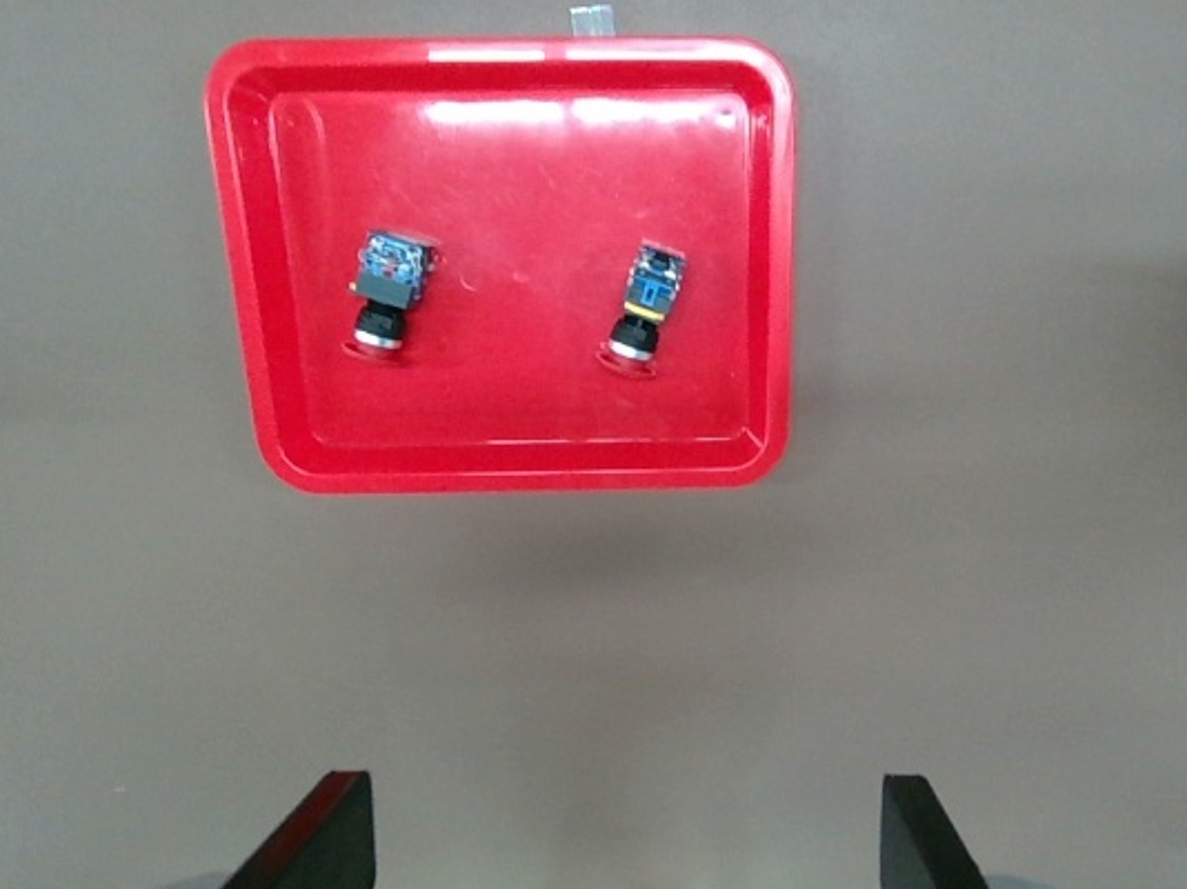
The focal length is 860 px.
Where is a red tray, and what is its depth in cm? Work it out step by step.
Position in the image: (501, 450)
Opposite edges: (230, 266), (793, 262)
Size in pixels = √((793 − 230)² + (266 − 262)²) = 563 px
Actual size ≈ 33.2 cm
Distance from the camera = focal length × actual size / size in pixels = 860 × 33.2 / 563 = 50.7 cm
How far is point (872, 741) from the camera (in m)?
0.642
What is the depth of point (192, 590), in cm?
58.9
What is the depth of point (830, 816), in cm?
66.1
